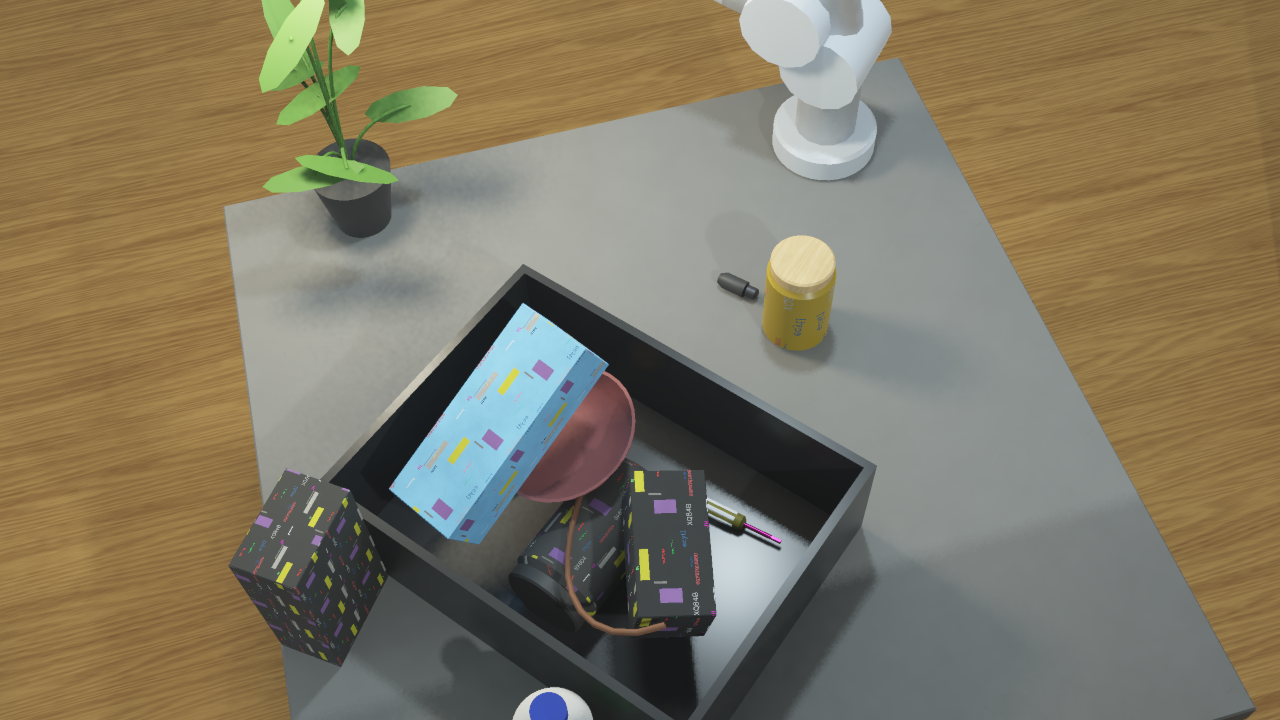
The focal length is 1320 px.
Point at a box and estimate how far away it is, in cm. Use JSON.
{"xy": [668, 553], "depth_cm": 110.1}
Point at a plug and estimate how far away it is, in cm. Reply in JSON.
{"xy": [737, 286], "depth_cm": 141.3}
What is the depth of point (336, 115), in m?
1.37
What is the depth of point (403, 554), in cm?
116.2
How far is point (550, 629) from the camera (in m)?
1.22
